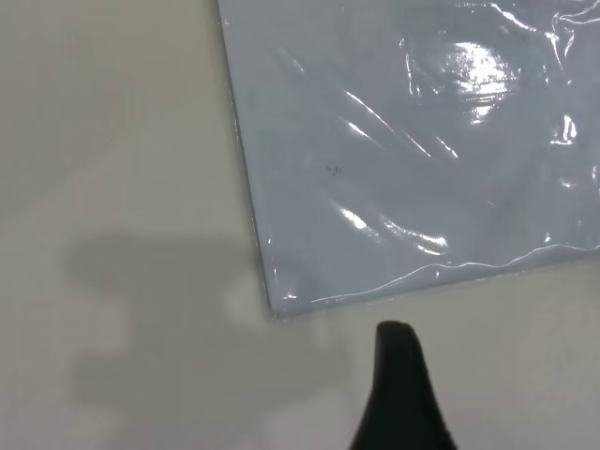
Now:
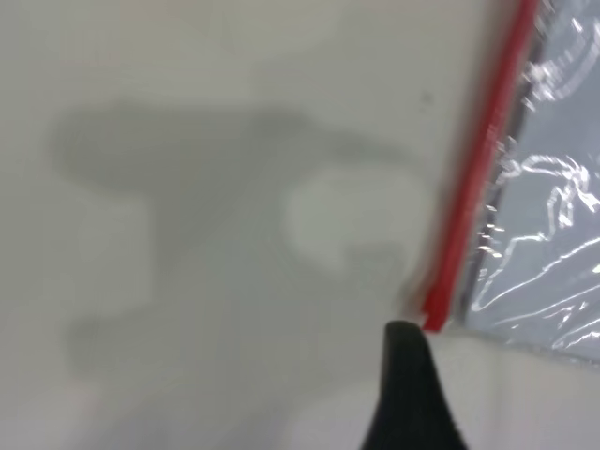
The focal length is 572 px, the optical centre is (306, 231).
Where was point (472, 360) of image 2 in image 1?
[286, 374]
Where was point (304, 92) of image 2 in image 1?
[207, 166]
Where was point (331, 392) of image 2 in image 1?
[179, 372]
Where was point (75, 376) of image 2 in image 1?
[4, 314]
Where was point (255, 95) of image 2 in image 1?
[175, 161]
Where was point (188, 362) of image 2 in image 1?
[84, 324]
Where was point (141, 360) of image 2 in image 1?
[52, 314]
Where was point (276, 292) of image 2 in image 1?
[157, 290]
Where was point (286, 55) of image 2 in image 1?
[200, 143]
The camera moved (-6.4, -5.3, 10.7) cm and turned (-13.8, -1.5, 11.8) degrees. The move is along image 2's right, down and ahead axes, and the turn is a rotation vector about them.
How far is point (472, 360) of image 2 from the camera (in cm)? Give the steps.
Match in image 1: (286, 374)
Lens distortion: small
Corrected for the turn = (286, 374) rotated by (13.8, 1.5, -11.8) degrees = (316, 234)
Disparity in x = 316 - 472 = -156 px
Pixels from centre = 316 - 306 = 10 px
Depth = (focal length * move right - pixels from centre * move ahead) / disparity = (572 * (-6.4) - 10 * 10.7) / (-156) = (-3660.8 - 107) / (-156) = -3767.8 / (-156) = 24.2 cm
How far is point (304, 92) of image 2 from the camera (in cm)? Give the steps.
Match in image 1: (207, 166)
Lens distortion: small
Corrected for the turn = (207, 166) rotated by (13.8, 1.5, -11.8) degrees = (191, 43)
Disparity in x = 191 - 304 = -113 px
Pixels from centre = 191 - 306 = -115 px
Depth = (focal length * move right - pixels from centre * move ahead) / disparity = (572 * (-6.4) - (-115) * 10.7) / (-113) = (-3660.8 - (-1230.5)) / (-113) = -2430.3 / (-113) = 21.5 cm
